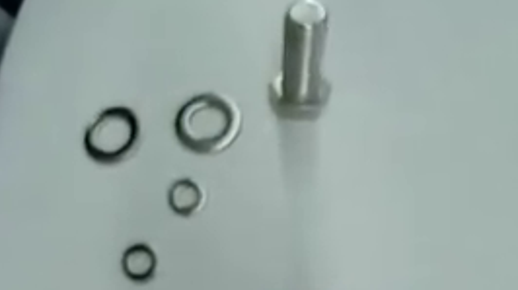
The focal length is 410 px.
If the small washer at column 117, row 115 and the inner washer at column 195, row 141 swapped places, which way would the inner washer at column 195, row 141 have to move across the image, left or right?
Answer: Left
From the camera's view, to catch the small washer at column 117, row 115 before it topples sideways into the inner washer at column 195, row 141, put the support on its right or left side?
Answer: Right
